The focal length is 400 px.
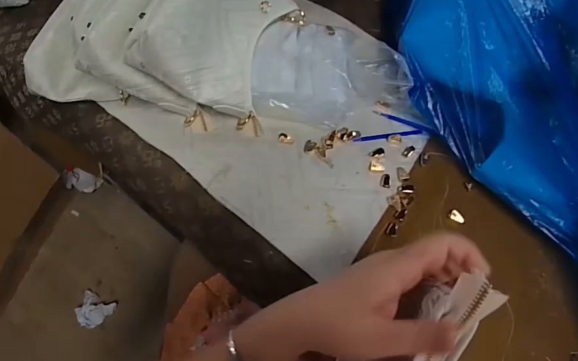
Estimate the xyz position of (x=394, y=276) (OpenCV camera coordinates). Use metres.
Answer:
(0.065, 0.056, 0.232)

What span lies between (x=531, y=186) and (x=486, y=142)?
72mm

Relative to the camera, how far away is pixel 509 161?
0.413 metres

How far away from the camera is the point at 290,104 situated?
46.7 centimetres

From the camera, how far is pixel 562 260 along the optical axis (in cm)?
42.2

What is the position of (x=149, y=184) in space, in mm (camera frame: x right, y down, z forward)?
(-164, 2, 456)

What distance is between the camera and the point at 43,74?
0.439 m

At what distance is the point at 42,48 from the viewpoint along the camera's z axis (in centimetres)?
43.8

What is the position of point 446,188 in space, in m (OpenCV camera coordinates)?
(0.185, 0.003, 0.445)

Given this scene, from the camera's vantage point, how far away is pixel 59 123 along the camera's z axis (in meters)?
0.521

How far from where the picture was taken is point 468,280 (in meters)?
0.196

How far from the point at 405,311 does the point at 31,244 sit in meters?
1.280

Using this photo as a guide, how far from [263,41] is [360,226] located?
25.5 cm

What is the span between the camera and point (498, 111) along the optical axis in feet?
1.387

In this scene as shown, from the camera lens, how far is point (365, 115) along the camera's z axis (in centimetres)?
48.5
